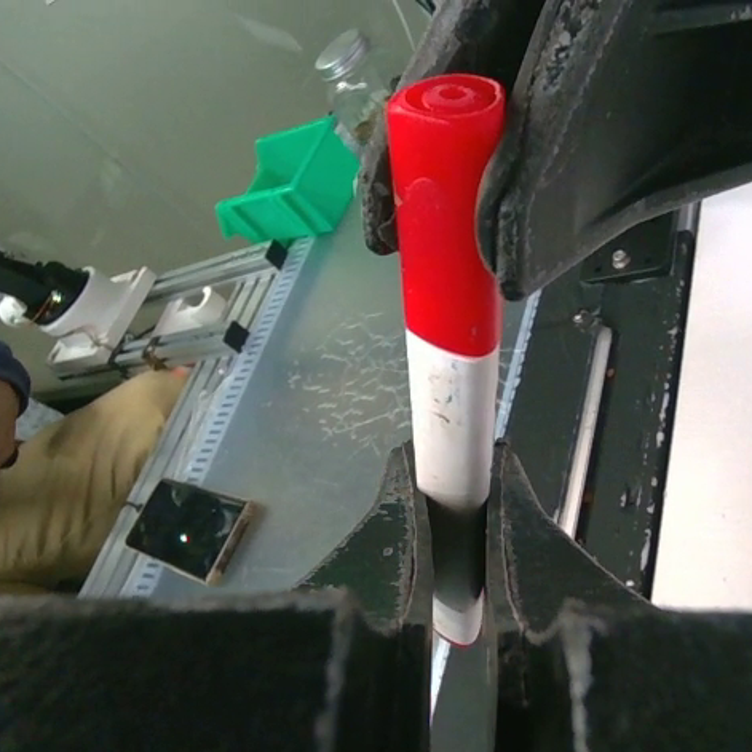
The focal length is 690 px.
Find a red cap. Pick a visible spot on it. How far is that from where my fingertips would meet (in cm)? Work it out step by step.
Where the fingertips would meet: at (463, 461), depth ≈ 14.9 cm
Red cap: at (447, 110), depth ≈ 6.9 cm
Ahead = object depth - fingertip depth = 6.9 - 14.9 = -8.0 cm
Right of the fingertips ≈ -0.1 cm
Down from the fingertips ≈ -4.4 cm
Straight-line distance = sqrt(ahead^2 + right^2 + down^2) = sqrt((-8.0)^2 + (-0.1)^2 + (-4.4)^2) = 9.1 cm
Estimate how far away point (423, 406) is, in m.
0.097
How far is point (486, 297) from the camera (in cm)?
8.3
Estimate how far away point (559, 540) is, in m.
0.095
